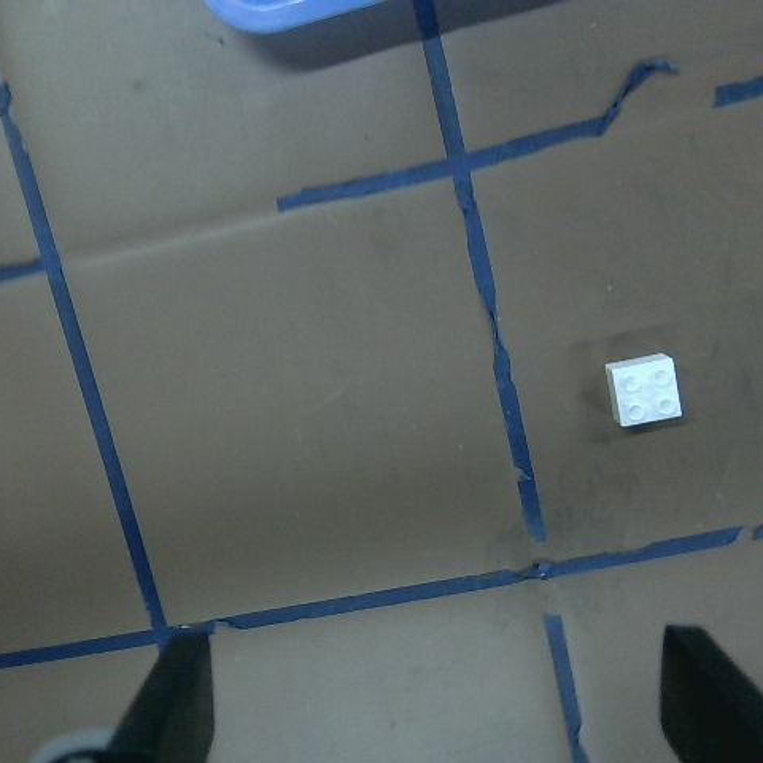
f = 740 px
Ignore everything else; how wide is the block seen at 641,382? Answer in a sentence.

A grasp on the block seen at 641,382 requires a jaw opening of about 33 millimetres.

